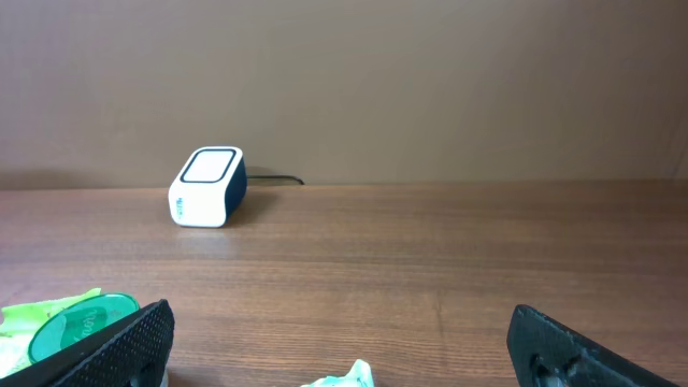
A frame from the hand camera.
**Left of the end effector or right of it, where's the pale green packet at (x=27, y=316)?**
Looks like left.

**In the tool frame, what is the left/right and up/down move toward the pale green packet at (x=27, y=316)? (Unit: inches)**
You'd move 11 inches to the left and 7 inches down.

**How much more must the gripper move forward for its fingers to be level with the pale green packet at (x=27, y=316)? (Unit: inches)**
Still 7 inches.

